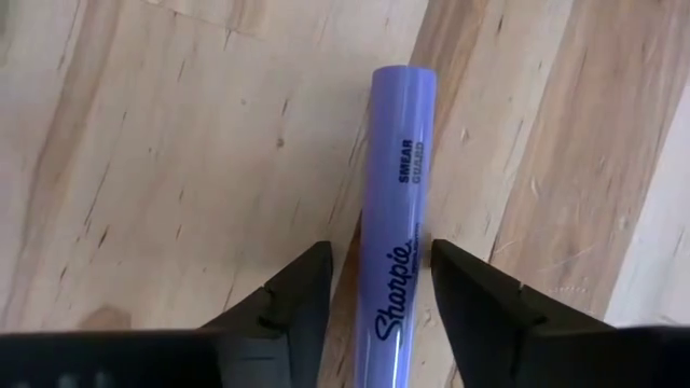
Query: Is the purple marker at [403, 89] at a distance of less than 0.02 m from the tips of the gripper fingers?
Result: No.
